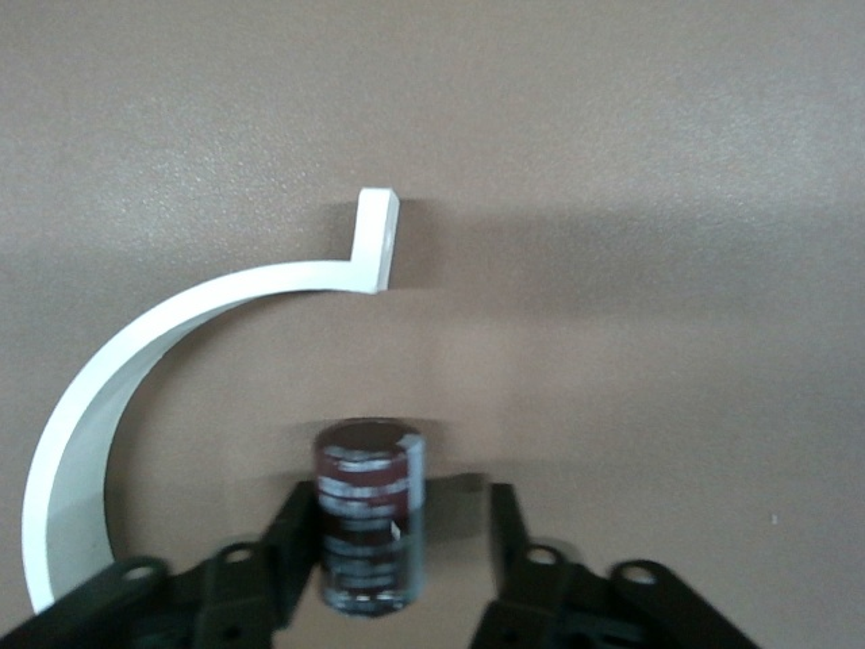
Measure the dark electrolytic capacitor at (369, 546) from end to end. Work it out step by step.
True size ≈ 5.2 cm
Opposite edges: (369, 419), (369, 615)
Apparent size = 615 - 419 = 196 px
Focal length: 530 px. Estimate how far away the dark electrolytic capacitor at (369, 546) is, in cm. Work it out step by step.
Depth = focal length · true size / apparent size = 530 · 5.2 / 196 = 14.1 cm
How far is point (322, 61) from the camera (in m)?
0.139
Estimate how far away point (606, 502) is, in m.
0.164
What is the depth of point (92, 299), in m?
0.150
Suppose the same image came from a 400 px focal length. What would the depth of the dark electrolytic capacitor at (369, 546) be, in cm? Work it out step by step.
Depth = focal length · true size / apparent size = 400 · 5.2 / 196 = 10.6 cm
